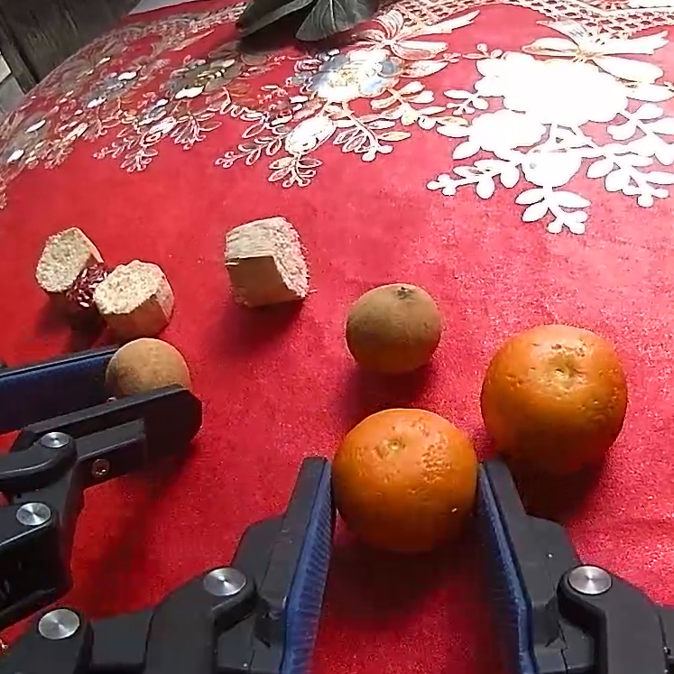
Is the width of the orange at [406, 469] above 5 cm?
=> No.
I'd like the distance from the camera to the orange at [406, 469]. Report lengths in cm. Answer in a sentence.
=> The depth is 11.0 cm.
